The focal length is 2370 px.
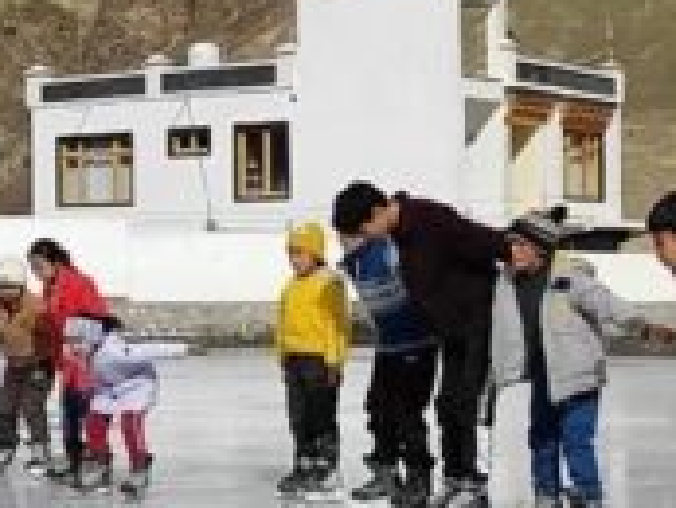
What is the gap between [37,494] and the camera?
12.8 metres

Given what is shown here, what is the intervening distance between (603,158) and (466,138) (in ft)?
22.7

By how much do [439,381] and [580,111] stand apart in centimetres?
3852

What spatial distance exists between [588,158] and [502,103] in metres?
4.72

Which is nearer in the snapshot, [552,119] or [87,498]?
[87,498]

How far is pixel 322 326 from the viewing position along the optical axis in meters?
12.3

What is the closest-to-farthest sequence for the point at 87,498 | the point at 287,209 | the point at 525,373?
1. the point at 525,373
2. the point at 87,498
3. the point at 287,209

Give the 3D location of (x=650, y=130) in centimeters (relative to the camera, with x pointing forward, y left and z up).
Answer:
(6667, -858, 341)

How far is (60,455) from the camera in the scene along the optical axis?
14.6 metres

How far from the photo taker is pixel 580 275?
34.7 ft

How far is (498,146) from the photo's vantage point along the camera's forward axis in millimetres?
46431

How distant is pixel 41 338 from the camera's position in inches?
527

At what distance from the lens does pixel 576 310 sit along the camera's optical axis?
34.7 ft

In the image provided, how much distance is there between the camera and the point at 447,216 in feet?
35.8

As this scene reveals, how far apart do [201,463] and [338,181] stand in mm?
30994

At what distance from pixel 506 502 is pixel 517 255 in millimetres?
2302

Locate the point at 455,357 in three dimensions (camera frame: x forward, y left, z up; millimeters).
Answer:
(10945, -530, -472)

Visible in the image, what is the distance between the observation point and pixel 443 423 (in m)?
11.2

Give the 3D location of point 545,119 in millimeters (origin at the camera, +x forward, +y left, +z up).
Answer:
(48416, -4145, 2719)

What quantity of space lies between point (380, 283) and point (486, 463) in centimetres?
340

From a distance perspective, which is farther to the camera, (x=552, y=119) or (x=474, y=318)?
(x=552, y=119)

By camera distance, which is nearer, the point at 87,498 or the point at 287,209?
the point at 87,498

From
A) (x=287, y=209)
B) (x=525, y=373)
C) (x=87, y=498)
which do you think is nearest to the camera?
(x=525, y=373)
